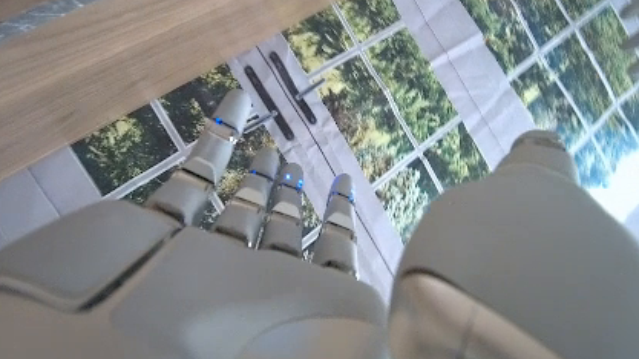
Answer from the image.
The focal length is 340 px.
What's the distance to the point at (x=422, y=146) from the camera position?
61.3 cm
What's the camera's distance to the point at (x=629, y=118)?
78.6 cm
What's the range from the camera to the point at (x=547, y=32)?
74.7 cm
